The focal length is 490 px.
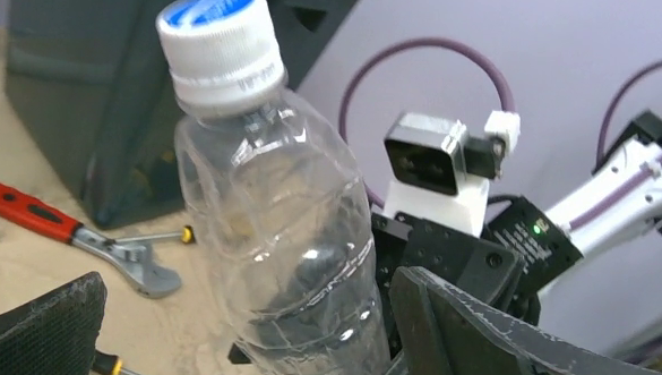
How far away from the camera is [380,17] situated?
757 millimetres

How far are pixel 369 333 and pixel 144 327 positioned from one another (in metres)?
0.358

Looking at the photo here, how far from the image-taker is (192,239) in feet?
1.938

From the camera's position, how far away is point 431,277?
5.26 inches

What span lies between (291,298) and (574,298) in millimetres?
734

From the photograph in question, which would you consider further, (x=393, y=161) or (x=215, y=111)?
(x=393, y=161)

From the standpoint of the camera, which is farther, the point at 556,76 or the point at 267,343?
the point at 556,76

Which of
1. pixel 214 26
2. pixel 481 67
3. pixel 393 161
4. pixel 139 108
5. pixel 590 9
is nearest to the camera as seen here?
pixel 214 26

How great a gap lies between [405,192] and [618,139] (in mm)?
306

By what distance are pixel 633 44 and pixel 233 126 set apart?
2.159 feet

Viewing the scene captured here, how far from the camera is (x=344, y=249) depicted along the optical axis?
0.170 metres

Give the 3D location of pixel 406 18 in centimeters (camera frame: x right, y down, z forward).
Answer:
(11.0, -25.0, 74.2)

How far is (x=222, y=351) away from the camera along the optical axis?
50.8cm

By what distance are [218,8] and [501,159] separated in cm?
19.2

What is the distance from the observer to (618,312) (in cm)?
75.8

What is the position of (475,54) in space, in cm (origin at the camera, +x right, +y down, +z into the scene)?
(20.1, -18.6, 71.2)

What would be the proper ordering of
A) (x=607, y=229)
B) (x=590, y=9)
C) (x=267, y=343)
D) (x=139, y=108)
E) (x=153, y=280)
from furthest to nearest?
1. (x=590, y=9)
2. (x=153, y=280)
3. (x=607, y=229)
4. (x=139, y=108)
5. (x=267, y=343)

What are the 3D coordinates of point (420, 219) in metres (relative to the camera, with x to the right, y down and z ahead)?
(0.051, 0.018, 0.289)

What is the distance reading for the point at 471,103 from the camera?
2.435 ft

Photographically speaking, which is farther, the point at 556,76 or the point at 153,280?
the point at 556,76

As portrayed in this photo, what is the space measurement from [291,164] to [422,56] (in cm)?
64.4

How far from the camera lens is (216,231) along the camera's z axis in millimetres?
154

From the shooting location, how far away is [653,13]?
2.045ft
